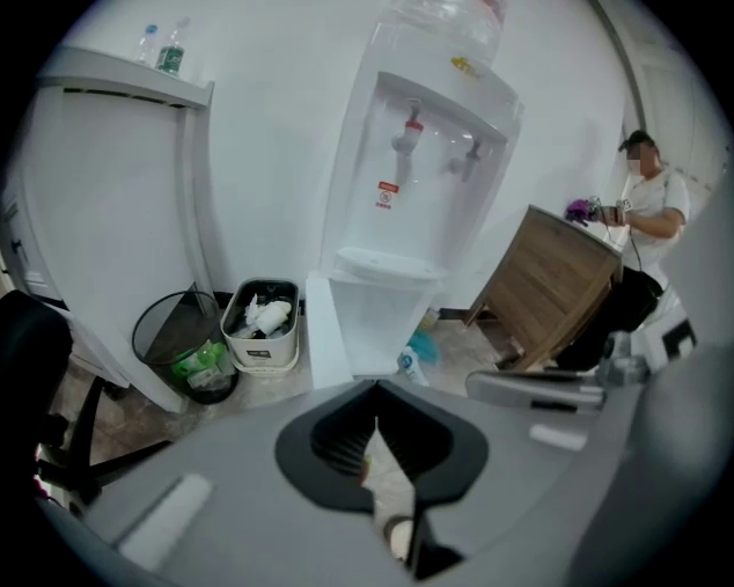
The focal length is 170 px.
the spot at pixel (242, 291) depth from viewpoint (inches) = 20
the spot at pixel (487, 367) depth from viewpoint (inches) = 28
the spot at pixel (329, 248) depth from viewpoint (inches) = 11
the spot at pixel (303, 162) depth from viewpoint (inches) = 15
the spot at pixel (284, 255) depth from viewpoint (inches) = 21
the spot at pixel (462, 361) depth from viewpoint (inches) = 28
